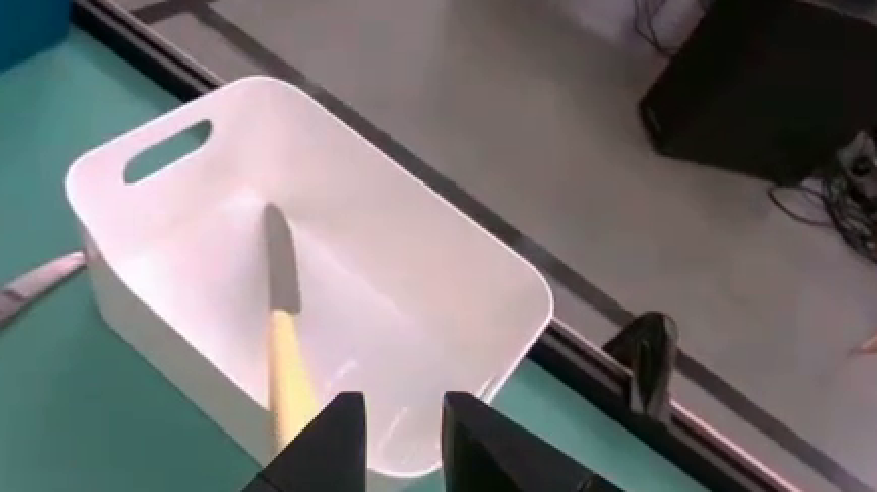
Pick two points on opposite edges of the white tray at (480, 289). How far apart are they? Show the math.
True size ≈ 15.2 cm
Edges: (191, 402), (381, 151)
Size in pixels = √((381 − 191)² + (402 − 151)²) = 315 px
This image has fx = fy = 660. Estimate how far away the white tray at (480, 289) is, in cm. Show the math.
Depth = focal length × true size / size in pixels = 660 × 15.2 / 315 = 31.8 cm
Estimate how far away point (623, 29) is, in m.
2.581
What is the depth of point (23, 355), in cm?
30.4
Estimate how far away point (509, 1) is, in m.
2.458
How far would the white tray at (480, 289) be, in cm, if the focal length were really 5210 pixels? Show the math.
Depth = focal length × true size / size in pixels = 5210 × 15.2 / 315 = 251.4 cm
